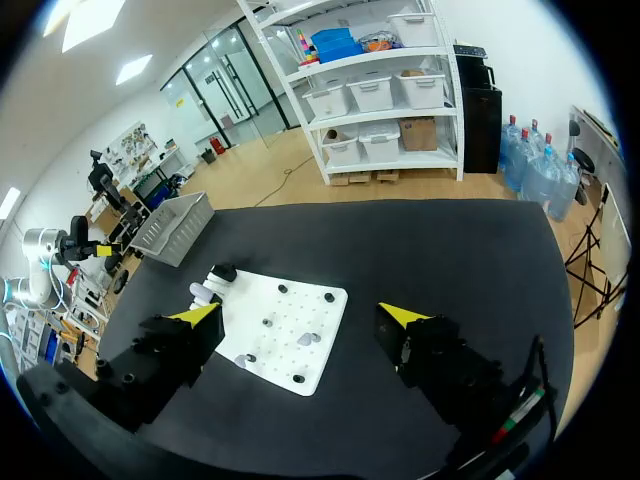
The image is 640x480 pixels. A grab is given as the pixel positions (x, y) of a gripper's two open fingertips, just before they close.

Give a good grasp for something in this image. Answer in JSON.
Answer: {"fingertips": [[299, 390], [301, 368]]}

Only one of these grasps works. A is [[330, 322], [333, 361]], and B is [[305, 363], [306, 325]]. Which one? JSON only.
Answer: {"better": "B", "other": "misses"}

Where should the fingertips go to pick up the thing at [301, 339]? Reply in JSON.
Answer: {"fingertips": [[293, 347], [330, 342]]}

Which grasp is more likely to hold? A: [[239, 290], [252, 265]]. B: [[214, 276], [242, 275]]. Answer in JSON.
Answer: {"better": "B", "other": "misses"}

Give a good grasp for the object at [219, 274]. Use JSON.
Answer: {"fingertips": [[218, 289], [233, 260]]}

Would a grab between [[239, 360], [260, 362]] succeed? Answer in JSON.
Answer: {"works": true}

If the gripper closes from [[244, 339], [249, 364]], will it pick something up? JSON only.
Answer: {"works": false, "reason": "finger_hits_object"}

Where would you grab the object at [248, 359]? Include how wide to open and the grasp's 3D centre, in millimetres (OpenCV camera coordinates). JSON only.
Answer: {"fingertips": [[246, 349], [253, 374]], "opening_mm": 43, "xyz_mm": [-81, 181, 251]}

